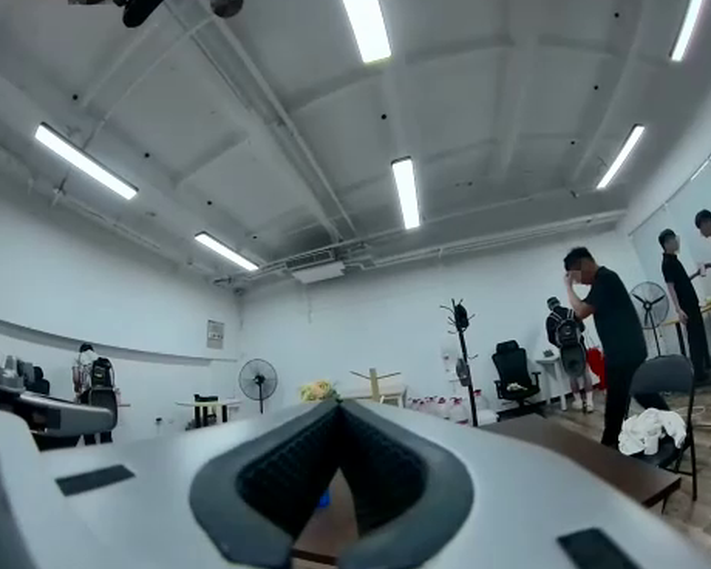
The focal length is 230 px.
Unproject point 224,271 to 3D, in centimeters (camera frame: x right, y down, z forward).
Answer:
(-244.0, -24.6, 399.7)

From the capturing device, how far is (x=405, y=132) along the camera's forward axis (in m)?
2.53

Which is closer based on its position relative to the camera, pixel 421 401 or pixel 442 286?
pixel 421 401

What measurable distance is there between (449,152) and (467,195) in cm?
111.3

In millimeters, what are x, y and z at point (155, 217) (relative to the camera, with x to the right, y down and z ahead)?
(-2788, -947, 2567)

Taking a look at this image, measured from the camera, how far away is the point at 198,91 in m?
1.52

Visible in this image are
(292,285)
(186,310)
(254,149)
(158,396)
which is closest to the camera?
(254,149)

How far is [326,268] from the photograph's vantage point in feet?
12.81

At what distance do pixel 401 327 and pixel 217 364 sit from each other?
3451 mm

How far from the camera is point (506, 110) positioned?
89.31 inches

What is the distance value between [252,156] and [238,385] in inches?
162.34

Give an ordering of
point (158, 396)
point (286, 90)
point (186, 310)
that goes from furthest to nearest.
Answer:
point (186, 310) > point (158, 396) > point (286, 90)

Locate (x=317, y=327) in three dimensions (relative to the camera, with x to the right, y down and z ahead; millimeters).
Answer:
(-694, 786, 4216)

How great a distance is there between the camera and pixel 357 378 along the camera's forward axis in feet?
12.12

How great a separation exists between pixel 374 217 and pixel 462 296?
1.97 meters

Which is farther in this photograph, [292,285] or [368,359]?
[292,285]

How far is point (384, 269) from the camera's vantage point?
4.20 meters

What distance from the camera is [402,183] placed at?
2.23 m

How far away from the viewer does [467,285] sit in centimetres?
365.5

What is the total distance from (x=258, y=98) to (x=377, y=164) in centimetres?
168.3

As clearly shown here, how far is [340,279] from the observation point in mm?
4407

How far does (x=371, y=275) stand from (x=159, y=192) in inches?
136.49

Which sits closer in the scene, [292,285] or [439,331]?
[439,331]
